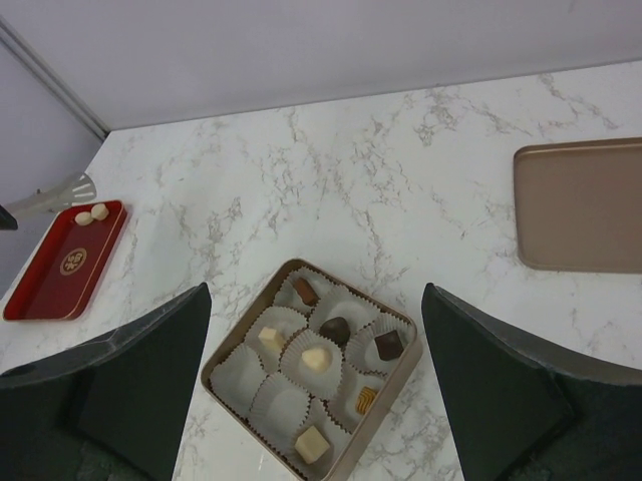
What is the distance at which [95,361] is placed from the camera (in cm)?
8.0

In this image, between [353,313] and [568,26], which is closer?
[353,313]

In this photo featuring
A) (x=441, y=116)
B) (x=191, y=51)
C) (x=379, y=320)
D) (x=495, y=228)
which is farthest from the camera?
(x=191, y=51)

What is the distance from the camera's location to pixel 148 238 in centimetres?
67.2

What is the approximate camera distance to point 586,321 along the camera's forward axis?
39.5 cm

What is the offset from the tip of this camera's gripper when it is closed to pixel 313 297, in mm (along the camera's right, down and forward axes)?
(-5, 48, 340)

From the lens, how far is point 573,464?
0.065 meters

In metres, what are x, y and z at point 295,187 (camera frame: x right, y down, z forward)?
(-0.038, -0.086, 0.630)

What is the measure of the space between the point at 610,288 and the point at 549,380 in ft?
1.408

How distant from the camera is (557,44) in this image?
58.4 centimetres

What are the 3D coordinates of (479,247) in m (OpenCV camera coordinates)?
(0.196, 0.007, 0.476)

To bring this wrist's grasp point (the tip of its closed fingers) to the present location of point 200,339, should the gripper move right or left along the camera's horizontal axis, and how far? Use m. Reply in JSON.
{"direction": "left", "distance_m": 0.040}

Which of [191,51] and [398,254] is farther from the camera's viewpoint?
[191,51]

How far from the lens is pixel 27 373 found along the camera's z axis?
7.3 cm

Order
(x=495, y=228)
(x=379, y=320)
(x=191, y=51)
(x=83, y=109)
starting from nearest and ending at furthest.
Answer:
(x=379, y=320) → (x=495, y=228) → (x=191, y=51) → (x=83, y=109)

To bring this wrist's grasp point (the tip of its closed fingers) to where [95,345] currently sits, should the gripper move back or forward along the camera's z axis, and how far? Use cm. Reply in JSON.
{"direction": "back", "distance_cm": 5.9}

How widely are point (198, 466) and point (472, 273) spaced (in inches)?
15.15

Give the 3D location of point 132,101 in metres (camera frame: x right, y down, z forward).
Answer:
(-0.411, -0.309, 0.857)

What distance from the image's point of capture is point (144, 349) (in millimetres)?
95

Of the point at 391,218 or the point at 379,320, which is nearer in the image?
the point at 379,320

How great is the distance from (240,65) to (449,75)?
377 millimetres

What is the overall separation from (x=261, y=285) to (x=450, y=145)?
343mm

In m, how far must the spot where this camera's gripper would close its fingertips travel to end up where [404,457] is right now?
0.311

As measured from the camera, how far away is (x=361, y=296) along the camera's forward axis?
449mm

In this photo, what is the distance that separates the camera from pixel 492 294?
0.440m

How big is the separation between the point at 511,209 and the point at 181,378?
1.556 feet

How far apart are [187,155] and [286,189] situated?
26.3cm
